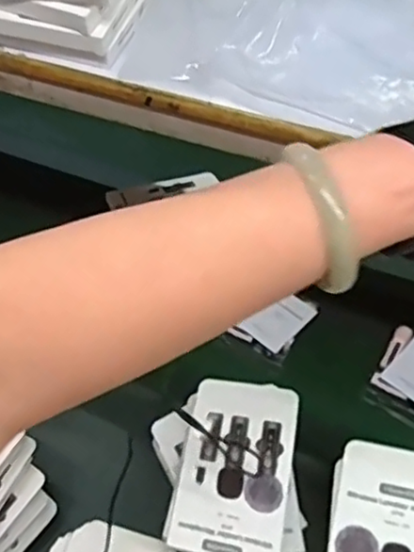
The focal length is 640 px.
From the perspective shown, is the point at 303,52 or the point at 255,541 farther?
the point at 255,541

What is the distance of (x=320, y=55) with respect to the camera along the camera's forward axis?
0.46 metres

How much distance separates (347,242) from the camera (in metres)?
0.28

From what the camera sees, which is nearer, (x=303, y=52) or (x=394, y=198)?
(x=394, y=198)

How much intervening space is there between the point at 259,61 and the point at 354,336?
0.61 metres

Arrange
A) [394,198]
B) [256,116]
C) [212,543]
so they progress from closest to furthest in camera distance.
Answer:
[394,198], [256,116], [212,543]

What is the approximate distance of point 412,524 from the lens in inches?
22.67

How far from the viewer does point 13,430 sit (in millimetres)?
270

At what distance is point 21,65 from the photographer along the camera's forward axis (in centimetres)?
49.0

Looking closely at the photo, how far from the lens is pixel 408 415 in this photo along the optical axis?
804mm

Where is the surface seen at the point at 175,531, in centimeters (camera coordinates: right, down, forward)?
(-3.1, 23.7, 59.9)

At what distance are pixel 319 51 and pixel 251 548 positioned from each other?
429 millimetres

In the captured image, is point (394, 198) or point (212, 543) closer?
point (394, 198)

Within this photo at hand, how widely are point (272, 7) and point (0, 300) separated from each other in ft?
0.99

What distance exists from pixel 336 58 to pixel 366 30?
0.04 m

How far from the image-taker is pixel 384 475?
0.60 metres

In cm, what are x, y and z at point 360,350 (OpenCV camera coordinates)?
(22.0, 10.9, 97.9)

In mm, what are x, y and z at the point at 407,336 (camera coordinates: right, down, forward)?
(247, 75, 845)

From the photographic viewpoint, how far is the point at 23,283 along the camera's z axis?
0.829ft

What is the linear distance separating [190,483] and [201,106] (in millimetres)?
360

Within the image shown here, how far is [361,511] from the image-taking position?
1.936 feet

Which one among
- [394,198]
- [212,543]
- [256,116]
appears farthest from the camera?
[212,543]

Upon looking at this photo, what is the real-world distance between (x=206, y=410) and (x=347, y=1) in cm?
39.4
